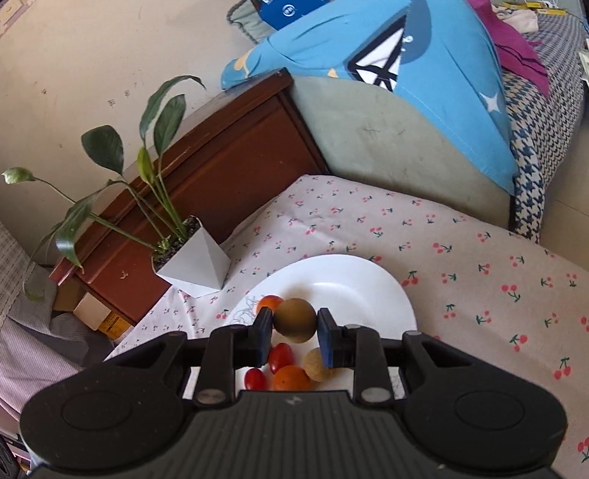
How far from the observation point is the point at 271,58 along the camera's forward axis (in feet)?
1.233

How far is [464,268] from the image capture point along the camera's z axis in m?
0.202

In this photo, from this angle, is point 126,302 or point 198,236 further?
point 126,302

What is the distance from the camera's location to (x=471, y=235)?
0.707ft

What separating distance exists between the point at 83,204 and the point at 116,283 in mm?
236

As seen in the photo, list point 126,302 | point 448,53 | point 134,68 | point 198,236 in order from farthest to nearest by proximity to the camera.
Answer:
point 134,68
point 126,302
point 198,236
point 448,53

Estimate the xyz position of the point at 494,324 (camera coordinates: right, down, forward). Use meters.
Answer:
(0.146, 0.060, 0.160)

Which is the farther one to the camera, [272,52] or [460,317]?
[272,52]

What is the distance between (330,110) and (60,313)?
676 millimetres

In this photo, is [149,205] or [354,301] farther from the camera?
[149,205]

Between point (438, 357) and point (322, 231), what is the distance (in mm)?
268

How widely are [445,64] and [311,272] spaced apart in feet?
0.780

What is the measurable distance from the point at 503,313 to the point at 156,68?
2.792 feet

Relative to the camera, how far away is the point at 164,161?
0.342 m

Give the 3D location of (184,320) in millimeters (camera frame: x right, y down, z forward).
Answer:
(-154, 113, 359)

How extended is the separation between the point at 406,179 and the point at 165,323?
0.400 m

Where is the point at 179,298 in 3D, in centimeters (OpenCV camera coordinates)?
(-17.8, 9.1, 40.5)

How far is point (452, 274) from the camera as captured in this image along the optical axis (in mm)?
205

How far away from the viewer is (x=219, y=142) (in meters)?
0.384

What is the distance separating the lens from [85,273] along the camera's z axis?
13.63 inches

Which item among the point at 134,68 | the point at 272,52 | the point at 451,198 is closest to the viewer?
the point at 451,198

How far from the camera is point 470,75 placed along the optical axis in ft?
0.559

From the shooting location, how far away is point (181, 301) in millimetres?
397
